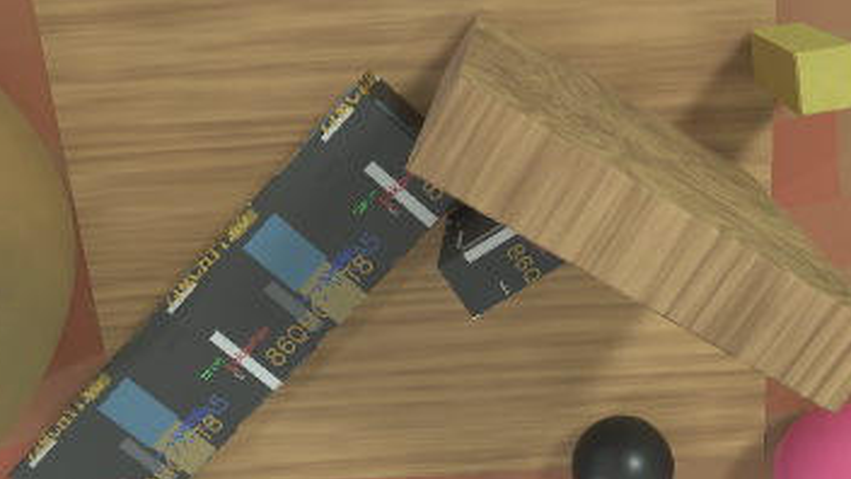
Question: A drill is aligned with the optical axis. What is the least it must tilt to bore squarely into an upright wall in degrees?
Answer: approximately 72°

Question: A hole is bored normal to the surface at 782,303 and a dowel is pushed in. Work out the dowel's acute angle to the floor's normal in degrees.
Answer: approximately 0°

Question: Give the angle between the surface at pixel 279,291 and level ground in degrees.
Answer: approximately 0°

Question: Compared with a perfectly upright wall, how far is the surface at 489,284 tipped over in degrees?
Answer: approximately 90°

